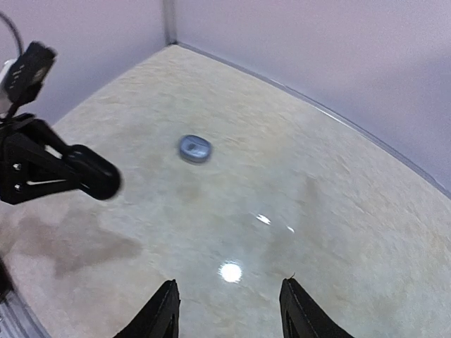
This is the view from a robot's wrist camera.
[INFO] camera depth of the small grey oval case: 420 mm
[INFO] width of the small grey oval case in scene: 59 mm
